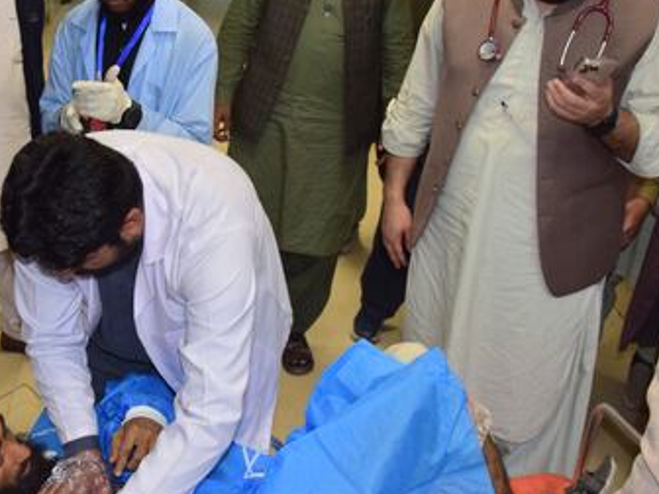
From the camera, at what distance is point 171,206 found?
199 cm

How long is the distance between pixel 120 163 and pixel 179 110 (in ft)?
3.58

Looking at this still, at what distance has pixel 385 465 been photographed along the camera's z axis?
2.04m

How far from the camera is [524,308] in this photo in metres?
2.84

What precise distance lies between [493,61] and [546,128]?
0.20m

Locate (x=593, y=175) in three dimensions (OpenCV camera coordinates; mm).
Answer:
(621, -168, 2730)

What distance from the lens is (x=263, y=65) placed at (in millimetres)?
3713

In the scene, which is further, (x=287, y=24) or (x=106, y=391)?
(x=287, y=24)

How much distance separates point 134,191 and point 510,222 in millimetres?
1154

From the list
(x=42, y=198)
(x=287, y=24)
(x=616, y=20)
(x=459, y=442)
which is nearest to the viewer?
(x=42, y=198)

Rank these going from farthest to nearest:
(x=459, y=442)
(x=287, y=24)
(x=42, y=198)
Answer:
(x=287, y=24) > (x=459, y=442) > (x=42, y=198)

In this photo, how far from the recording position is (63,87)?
308 cm

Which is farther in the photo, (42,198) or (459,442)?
(459,442)

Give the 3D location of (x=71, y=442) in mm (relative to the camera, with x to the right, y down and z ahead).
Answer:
(-512, 388, 2212)

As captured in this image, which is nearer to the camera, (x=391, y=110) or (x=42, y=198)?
(x=42, y=198)

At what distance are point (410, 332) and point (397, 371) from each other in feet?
3.05

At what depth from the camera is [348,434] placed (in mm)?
2089

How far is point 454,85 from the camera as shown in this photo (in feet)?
9.08

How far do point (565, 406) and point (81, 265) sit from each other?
154 centimetres

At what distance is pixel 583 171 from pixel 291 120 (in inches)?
50.6

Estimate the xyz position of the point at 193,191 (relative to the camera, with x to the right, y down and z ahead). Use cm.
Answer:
(-24, -10, 201)

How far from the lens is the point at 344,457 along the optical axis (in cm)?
207

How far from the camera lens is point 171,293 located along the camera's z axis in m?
2.07
